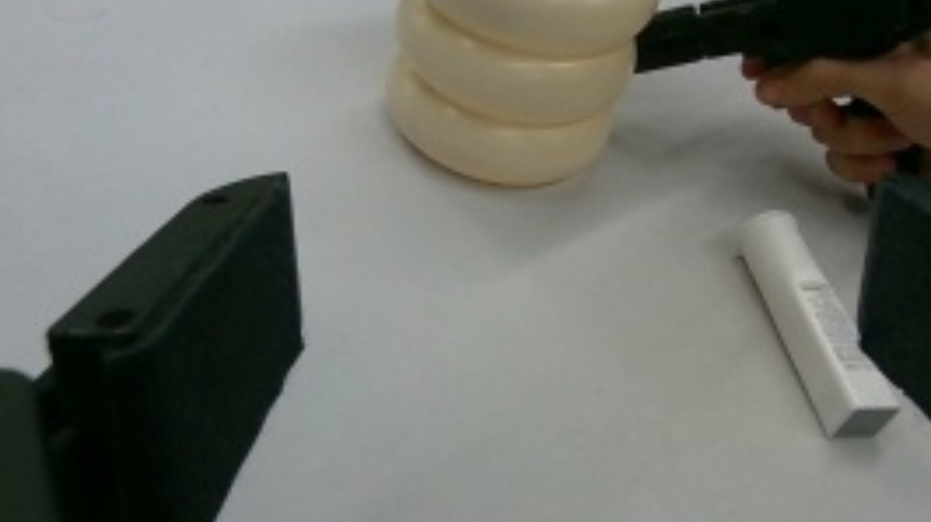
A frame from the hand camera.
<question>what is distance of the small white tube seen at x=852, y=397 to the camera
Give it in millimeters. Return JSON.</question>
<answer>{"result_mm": 247}</answer>
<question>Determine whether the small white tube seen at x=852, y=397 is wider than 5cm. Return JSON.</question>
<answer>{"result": false}</answer>
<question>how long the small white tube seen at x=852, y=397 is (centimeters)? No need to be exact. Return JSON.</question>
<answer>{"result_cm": 9}</answer>
